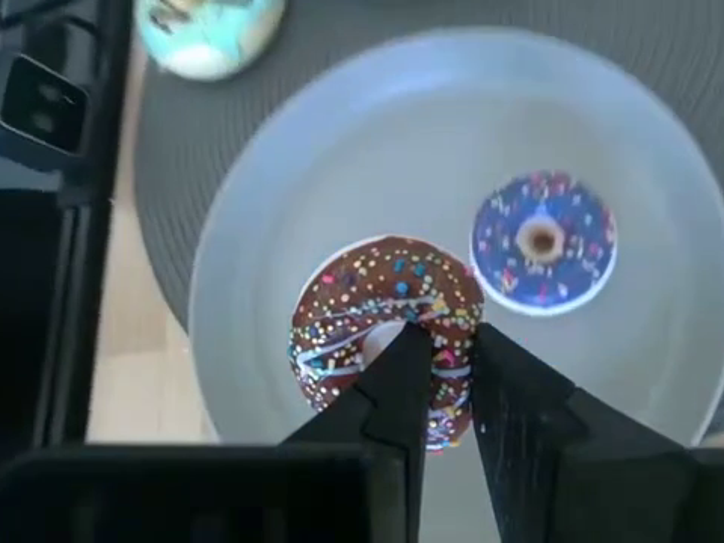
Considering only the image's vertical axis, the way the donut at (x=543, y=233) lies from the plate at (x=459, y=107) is down.
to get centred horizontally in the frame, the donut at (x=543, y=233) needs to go left.
